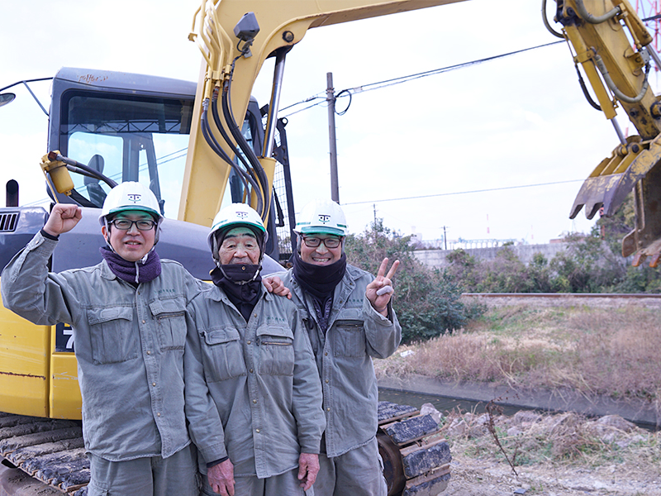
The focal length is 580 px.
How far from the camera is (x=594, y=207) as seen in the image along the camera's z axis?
207 inches

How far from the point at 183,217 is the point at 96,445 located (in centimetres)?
245

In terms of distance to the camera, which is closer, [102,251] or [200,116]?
[102,251]

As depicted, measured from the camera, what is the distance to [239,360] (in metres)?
2.48

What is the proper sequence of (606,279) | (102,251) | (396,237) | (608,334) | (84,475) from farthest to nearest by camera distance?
1. (606,279)
2. (396,237)
3. (608,334)
4. (84,475)
5. (102,251)

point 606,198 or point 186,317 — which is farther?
point 606,198

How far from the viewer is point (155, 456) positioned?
236cm

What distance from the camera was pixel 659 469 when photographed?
18.0ft

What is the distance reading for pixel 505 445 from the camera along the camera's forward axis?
6.47 m

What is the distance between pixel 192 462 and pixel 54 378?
1303 millimetres

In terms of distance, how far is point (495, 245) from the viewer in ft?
91.5

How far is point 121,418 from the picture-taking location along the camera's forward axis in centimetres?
234

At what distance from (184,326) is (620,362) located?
871 centimetres

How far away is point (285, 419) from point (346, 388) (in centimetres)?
37

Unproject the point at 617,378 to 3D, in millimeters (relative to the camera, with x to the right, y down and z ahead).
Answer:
(4262, 1934, 8715)

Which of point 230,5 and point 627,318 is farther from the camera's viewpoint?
point 627,318

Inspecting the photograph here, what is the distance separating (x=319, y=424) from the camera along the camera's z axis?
258 centimetres

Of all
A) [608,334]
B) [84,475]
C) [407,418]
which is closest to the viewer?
[84,475]

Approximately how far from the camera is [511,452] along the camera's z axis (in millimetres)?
6208

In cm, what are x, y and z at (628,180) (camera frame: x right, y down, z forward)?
(264, -60, 520)

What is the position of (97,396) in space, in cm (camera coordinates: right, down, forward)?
(-96, 61, 236)

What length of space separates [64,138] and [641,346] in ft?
31.1

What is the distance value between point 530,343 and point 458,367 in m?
1.97
